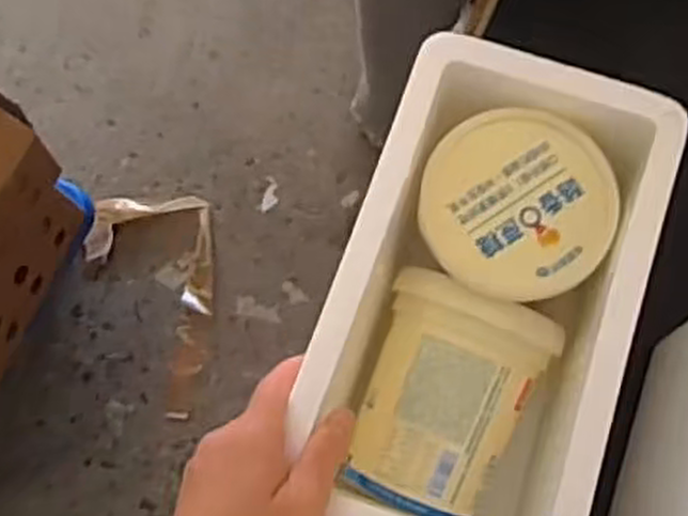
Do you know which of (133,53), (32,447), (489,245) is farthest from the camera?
(133,53)

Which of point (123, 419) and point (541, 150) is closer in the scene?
point (541, 150)

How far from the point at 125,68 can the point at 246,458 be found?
1.317 meters

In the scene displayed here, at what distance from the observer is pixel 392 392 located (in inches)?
20.80

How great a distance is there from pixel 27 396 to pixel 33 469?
0.117 metres

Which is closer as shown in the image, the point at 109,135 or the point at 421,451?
the point at 421,451

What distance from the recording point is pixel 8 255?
44.84 inches

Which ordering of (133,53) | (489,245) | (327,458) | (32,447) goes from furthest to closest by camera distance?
1. (133,53)
2. (32,447)
3. (489,245)
4. (327,458)

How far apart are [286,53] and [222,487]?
4.197ft

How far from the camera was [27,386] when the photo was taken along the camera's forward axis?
4.776ft

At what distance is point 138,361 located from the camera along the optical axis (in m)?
1.481

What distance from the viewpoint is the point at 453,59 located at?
1.625 feet

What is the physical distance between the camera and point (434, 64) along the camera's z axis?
493mm

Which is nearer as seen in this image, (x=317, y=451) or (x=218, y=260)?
(x=317, y=451)

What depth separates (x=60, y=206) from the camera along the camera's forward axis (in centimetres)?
121.8

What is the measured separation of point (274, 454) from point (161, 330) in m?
1.085

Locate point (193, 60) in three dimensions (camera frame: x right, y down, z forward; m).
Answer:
(-0.274, -0.366, 1.591)

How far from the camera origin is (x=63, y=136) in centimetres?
157.6

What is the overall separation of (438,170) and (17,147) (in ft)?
2.348

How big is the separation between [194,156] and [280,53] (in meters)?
0.252

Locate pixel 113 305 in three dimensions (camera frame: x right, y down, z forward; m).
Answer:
(-0.389, 0.079, 1.504)

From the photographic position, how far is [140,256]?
1521 millimetres

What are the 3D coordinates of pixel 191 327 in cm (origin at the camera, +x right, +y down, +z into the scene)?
(-25.3, 11.6, 146.9)
